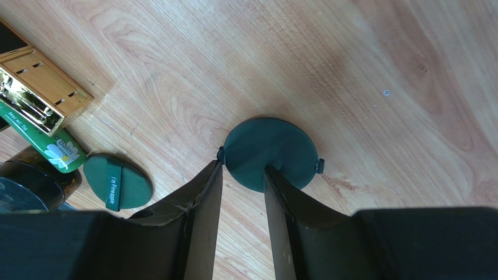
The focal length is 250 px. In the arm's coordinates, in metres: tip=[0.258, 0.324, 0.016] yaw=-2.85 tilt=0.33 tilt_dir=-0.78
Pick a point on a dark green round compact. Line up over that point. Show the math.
Dark green round compact: pixel (274, 146)
Where the gripper would land: (244, 168)
Gap right in the image ≈ 0.017 m
Gap up in the image ≈ 0.021 m
Image right, in the arm's axes = (cos(yaw), sin(yaw)) = (cos(-2.85), sin(-2.85)) = (-0.958, -0.287)
Image up, in the arm's axes = (-sin(yaw), cos(yaw)) = (0.287, -0.958)
Move = gap right × image right + gap up × image up = 0.017 × (-0.958, -0.287) + 0.021 × (0.287, -0.958) = (-0.010, -0.025) m
Goal = tip + move = (0.258, 0.324) + (-0.010, -0.025) = (0.248, 0.299) m
Distance to move = √((-0.010)² + (-0.025)²) = 0.027 m
Already lined up (within 0.02 m)? 0.027 ≥ 0.02, so no
